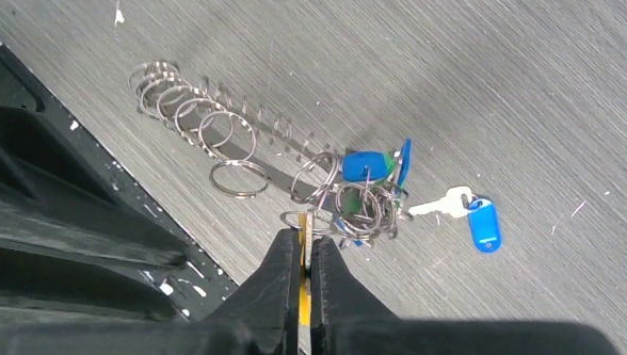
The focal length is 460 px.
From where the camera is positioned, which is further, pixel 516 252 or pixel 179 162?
pixel 179 162

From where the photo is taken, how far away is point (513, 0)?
0.37 meters

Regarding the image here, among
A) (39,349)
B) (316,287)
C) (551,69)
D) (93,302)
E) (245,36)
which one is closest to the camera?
(39,349)

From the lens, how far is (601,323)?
387 mm

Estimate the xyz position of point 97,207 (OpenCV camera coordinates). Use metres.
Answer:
(-0.061, 0.009, 0.131)

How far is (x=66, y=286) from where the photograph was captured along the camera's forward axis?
12.1 cm

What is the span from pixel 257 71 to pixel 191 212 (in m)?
0.14

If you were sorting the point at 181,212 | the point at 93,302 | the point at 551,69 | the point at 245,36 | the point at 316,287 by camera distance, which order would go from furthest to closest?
the point at 181,212 > the point at 245,36 > the point at 551,69 > the point at 93,302 > the point at 316,287

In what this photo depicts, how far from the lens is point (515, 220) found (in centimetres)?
38.7

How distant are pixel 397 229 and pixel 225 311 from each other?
1.087ft

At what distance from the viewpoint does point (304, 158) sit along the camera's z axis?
0.41 metres

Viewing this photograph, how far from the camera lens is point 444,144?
388 mm

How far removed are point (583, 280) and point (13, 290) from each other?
41.2 centimetres

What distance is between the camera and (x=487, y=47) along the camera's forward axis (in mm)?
373

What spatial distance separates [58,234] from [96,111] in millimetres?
358

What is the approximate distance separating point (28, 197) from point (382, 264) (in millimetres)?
329

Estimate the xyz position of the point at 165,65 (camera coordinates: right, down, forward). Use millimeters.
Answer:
(-133, -101, 417)

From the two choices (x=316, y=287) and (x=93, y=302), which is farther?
(x=93, y=302)

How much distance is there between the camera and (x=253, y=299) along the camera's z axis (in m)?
0.09

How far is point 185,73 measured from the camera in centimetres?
41.5

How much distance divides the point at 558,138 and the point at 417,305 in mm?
185

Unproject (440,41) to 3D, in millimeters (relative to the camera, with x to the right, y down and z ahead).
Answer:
(104, -112, 378)

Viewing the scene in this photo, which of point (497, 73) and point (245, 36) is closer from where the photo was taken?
point (497, 73)
